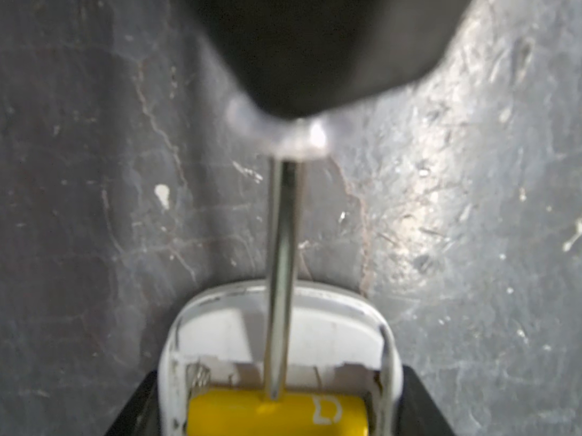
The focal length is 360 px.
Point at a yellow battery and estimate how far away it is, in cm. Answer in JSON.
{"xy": [319, 420], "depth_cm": 8.3}
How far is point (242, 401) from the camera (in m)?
0.083
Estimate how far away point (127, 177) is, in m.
0.084
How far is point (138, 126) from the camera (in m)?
0.081
